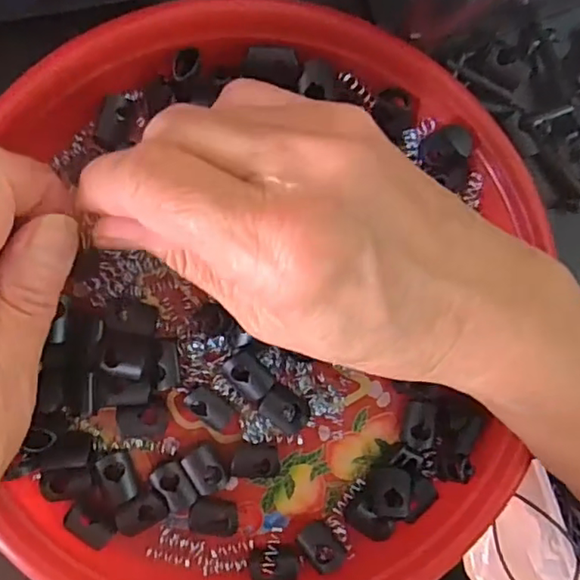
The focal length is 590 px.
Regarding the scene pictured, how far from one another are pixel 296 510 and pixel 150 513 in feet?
0.201

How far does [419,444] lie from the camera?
25.2 centimetres

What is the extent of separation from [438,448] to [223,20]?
191mm

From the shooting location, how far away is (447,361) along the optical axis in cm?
17.3

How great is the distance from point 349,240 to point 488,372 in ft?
0.230

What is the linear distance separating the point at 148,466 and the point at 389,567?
4.24 inches

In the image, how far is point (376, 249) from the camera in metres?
0.144

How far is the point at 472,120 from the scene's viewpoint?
236mm

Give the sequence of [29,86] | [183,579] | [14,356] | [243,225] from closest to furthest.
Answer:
1. [243,225]
2. [14,356]
3. [29,86]
4. [183,579]

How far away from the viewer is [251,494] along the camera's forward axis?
0.246 m

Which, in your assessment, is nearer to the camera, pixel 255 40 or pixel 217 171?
pixel 217 171

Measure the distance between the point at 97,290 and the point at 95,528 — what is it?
94 millimetres

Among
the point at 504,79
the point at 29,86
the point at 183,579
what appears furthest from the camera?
the point at 504,79

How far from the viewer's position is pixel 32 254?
0.165 meters

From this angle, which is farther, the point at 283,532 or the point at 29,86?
the point at 283,532

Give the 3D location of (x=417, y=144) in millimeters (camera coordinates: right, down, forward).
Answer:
(51, -59, 245)

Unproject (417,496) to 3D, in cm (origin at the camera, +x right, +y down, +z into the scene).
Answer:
(5.4, 8.7, 24.9)

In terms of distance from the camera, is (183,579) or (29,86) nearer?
(29,86)

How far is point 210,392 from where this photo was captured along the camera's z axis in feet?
0.758

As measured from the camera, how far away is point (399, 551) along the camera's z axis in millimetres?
244

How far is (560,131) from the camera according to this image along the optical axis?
263 mm

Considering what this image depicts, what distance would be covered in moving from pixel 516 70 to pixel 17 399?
9.12 inches

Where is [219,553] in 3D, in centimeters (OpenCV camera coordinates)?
(-2.9, 10.9, 24.0)
